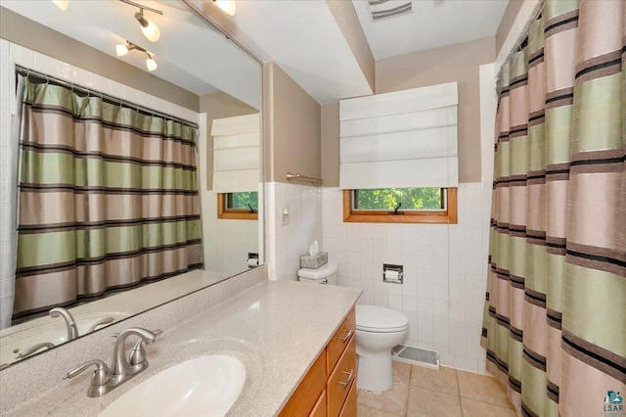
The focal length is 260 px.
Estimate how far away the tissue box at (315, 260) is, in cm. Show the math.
Edge pixels: (299, 263), (328, 258)
Actual span ≈ 21.5 cm
Apparent span = √((328 − 299)² + (263 − 258)²) = 29 px
Depth = focal length × actual span / apparent span = 260 × 21.5 / 29 = 192.8 cm
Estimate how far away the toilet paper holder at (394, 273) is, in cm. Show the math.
Edge pixels: (382, 273), (403, 273)
Actual span ≈ 17.6 cm
Apparent span = 403 − 382 = 21 px
Depth = focal length × actual span / apparent span = 260 × 17.6 / 21 = 217.9 cm
